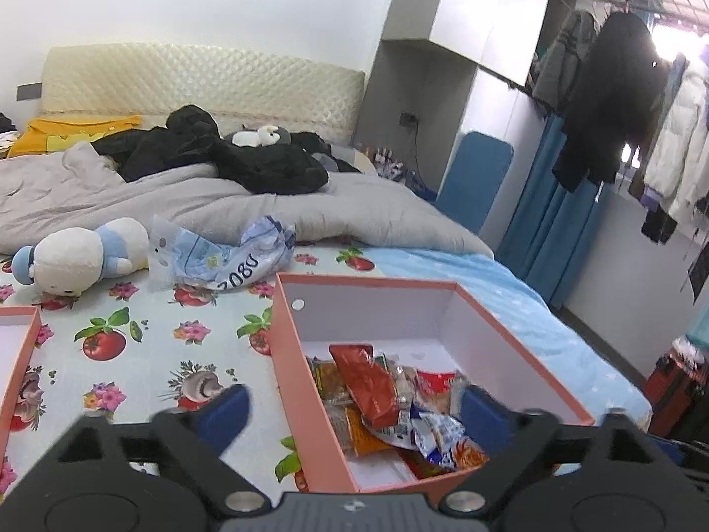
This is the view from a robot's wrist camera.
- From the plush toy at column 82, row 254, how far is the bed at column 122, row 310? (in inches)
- I get 4.4 inches.
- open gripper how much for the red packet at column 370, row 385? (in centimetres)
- 5.3 centimetres
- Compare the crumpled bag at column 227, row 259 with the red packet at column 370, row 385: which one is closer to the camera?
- That's the red packet.
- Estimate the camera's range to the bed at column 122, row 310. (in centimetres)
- Maybe 51.9 centimetres.
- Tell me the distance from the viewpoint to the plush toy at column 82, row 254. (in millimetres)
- Looks like 465 millimetres.
